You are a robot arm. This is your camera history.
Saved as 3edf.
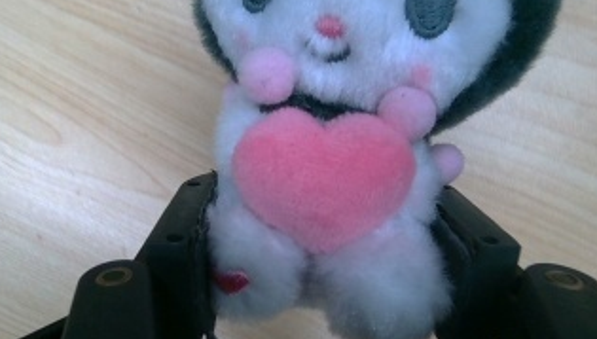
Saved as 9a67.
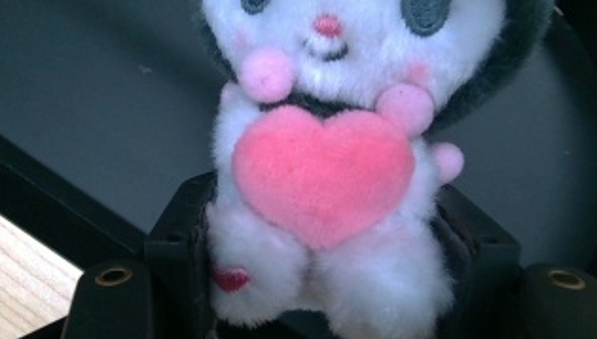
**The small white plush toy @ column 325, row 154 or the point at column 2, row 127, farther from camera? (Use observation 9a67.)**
the point at column 2, row 127

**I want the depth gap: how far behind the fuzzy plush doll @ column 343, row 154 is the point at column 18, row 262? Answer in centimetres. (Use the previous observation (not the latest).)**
8.9 cm

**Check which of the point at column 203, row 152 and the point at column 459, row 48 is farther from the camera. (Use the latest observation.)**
the point at column 203, row 152

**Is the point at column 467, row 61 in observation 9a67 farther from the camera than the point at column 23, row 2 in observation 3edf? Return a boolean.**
false

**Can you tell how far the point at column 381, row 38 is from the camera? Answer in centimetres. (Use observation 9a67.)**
7.3 cm

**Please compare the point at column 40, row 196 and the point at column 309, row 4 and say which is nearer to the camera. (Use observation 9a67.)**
the point at column 309, row 4

